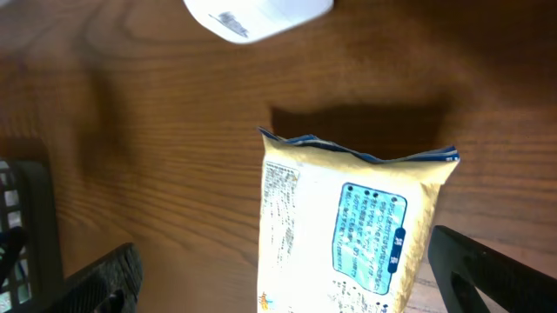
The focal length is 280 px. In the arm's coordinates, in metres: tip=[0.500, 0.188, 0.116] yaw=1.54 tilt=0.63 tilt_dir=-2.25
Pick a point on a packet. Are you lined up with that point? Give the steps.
Packet: pixel (349, 200)
Where the gripper would land if lowered straight down: (339, 212)
Error right in the picture ≈ 0.006 m
Error up in the picture ≈ 0.007 m
Picture right, in the arm's axes = (cos(yaw), sin(yaw)) = (cos(1.54), sin(1.54)) = (0.031, 1.000)
Picture up, in the arm's axes = (-sin(yaw), cos(yaw)) = (-1.000, 0.031)
Move = error right × picture right + error up × picture up = 0.006 × (0.031, 1.000) + 0.007 × (-1.000, 0.031) = (-0.007, 0.006) m
Target = tip + move = (0.500, 0.188) + (-0.007, 0.006) = (0.493, 0.194) m
Distance to move = √((-0.007)² + 0.006²) = 0.009 m
Lined up (within 0.02 m)? 0.009 < 0.02, so yes
